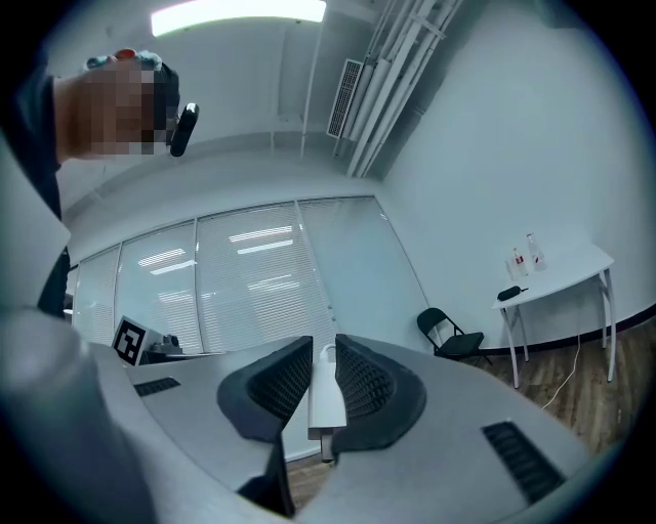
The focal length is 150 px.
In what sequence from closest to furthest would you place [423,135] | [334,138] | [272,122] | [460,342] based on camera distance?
[460,342]
[423,135]
[272,122]
[334,138]

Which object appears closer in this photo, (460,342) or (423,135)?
(460,342)

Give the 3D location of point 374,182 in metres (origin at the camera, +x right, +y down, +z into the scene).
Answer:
(0.779, -1.226, 2.254)

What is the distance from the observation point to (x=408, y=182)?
178.0 centimetres

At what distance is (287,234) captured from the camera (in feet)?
5.15

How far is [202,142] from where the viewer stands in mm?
1596

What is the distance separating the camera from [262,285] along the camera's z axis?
1315mm

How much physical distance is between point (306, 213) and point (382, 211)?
106.7 cm

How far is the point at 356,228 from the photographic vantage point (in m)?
1.80

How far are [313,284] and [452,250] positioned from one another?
153.3 cm

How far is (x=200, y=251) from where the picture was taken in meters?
1.29

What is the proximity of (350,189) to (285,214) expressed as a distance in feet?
3.26

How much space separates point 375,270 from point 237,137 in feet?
8.90

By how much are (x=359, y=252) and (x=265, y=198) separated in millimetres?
1250

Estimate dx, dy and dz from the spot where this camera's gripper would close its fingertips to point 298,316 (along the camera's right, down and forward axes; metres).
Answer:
(-0.221, 0.435, 1.170)

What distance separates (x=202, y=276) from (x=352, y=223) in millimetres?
1681

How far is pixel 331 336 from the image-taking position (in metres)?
1.26

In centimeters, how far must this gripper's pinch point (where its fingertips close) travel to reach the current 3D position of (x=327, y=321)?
130.0

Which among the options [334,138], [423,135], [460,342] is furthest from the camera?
[334,138]

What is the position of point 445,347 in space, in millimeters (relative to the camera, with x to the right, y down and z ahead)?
(1195, 875, 1201)

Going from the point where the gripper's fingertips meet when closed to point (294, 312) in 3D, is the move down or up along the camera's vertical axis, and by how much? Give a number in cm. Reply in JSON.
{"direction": "down", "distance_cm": 40.0}

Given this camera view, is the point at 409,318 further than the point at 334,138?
No

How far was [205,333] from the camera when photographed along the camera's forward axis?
103.6cm

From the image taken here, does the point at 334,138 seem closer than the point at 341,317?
No

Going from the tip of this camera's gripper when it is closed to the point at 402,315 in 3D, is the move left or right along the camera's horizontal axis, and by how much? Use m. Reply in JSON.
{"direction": "right", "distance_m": 0.813}

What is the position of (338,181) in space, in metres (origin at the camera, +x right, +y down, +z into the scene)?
(0.189, -1.114, 2.066)

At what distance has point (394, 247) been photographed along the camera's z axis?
1826 millimetres
